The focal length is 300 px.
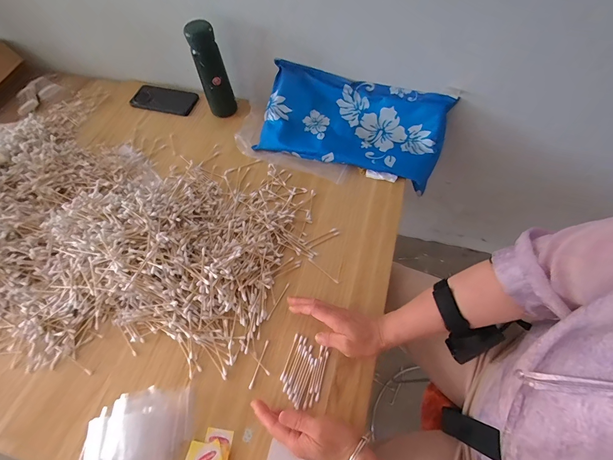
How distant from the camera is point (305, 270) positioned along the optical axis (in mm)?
518

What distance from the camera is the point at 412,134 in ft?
1.886

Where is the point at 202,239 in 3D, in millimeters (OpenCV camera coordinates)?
(-180, 17, 523)

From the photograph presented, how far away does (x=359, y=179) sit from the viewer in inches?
23.11

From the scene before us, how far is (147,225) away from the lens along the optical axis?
48.3cm

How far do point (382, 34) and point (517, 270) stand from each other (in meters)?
0.391

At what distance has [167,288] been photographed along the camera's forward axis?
0.466 meters

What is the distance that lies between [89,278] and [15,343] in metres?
0.156

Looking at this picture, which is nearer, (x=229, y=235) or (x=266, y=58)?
(x=229, y=235)

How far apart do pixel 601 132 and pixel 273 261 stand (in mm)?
542

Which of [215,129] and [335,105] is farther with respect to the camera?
[215,129]

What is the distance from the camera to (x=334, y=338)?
41.4cm

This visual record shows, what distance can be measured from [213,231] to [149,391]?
0.839ft

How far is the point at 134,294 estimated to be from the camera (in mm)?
464

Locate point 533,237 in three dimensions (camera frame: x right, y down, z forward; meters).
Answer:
(0.250, 0.008, 0.331)

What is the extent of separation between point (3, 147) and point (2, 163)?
33mm

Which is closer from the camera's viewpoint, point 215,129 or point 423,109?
point 423,109

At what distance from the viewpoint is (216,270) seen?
46.5 cm

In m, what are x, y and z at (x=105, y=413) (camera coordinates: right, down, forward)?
(-0.275, 0.252, 0.412)

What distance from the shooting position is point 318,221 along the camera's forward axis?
0.555m

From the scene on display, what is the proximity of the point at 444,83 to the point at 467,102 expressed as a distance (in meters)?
0.059

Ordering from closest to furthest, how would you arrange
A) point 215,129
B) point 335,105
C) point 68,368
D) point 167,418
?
point 167,418 < point 68,368 < point 335,105 < point 215,129

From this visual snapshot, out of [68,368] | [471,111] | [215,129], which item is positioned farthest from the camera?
[215,129]
